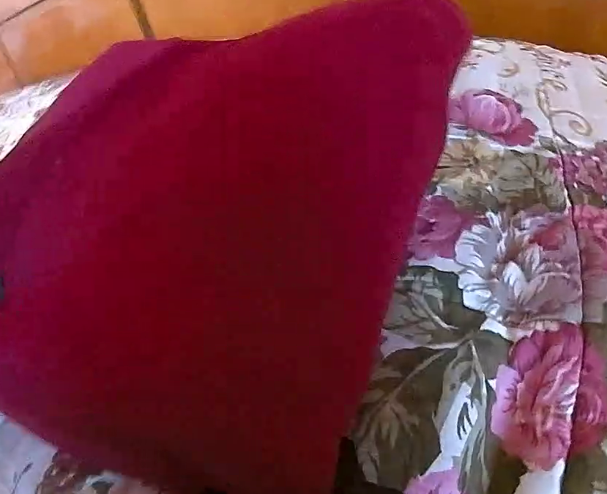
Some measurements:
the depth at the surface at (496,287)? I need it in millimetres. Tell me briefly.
Maybe 168 mm.

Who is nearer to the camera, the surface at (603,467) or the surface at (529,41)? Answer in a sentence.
The surface at (603,467) is closer.

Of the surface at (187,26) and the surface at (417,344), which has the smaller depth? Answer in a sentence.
The surface at (417,344) is nearer.

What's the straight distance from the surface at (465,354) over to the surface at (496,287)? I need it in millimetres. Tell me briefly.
About 35 mm.

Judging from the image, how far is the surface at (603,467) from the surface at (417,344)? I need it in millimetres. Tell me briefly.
approx 80 mm

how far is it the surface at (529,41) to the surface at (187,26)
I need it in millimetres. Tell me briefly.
Just about 448 mm.

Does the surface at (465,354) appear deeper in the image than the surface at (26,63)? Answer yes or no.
No.

